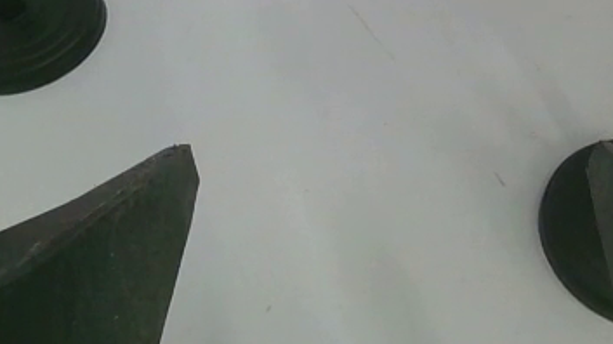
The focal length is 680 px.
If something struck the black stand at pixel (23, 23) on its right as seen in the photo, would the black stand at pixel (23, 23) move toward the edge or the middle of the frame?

the edge

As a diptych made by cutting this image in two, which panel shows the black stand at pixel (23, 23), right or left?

left

